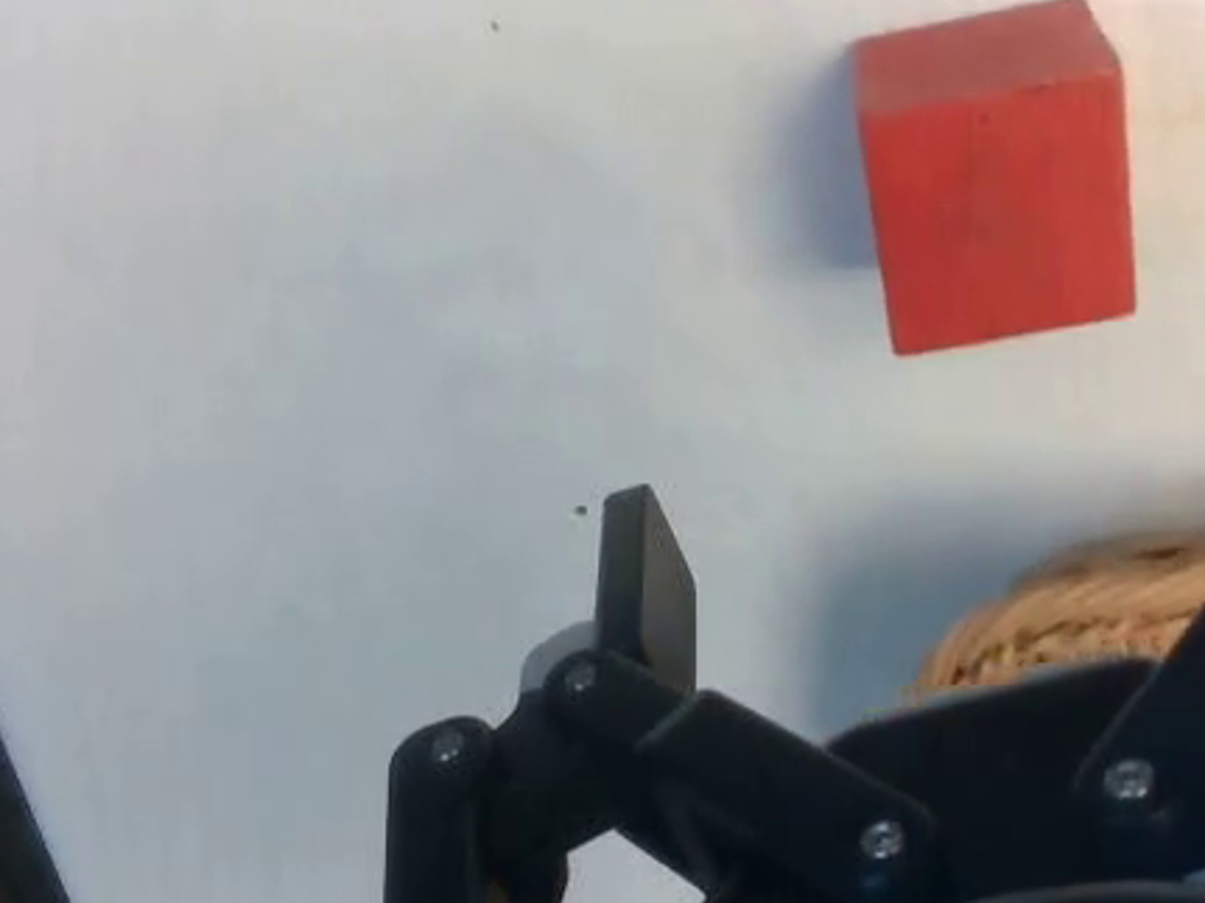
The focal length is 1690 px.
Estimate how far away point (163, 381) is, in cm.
40.4
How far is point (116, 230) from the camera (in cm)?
38.3
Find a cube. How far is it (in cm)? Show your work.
Position in the image: (996, 152)
Edges: (871, 193), (1126, 154)
Apparent span = √((1126 − 871)² + (193 − 154)²) = 258 px
Real span ≈ 4.8 cm
Depth = focal length × real span / apparent span = 1690 × 4.8 / 258 = 31.4 cm
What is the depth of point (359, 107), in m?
0.367
